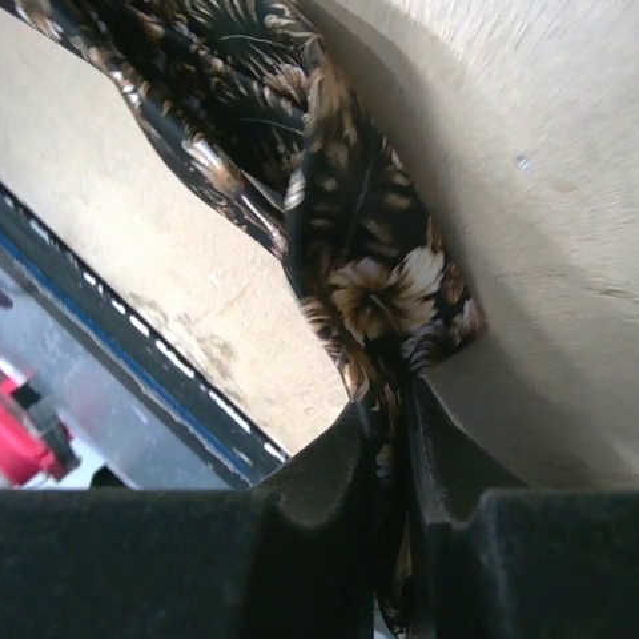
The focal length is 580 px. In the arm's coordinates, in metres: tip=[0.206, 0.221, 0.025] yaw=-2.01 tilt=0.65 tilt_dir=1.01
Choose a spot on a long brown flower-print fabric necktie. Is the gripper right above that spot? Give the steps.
Long brown flower-print fabric necktie: at (221, 69)
Going straight down, the gripper lands at: (418, 360)
Offset right in the image ≈ -0.047 m
Offset up in the image ≈ 0.070 m
Image right, in the arm's axes = (cos(yaw), sin(yaw)) = (cos(-2.01), sin(-2.01)) = (-0.425, -0.905)
Image up, in the arm's axes = (-sin(yaw), cos(yaw)) = (0.905, -0.425)
Move = offset right · image right + offset up · image up = -0.047 · (-0.425, -0.905) + 0.070 · (0.905, -0.425) = (0.083, 0.013) m
New position = tip + move = (0.206, 0.221) + (0.083, 0.013) = (0.289, 0.234) m
Distance to move = √(0.083² + 0.013²) = 0.084 m
Lined up (within 0.02 m)? 0.084 ≥ 0.02, so no
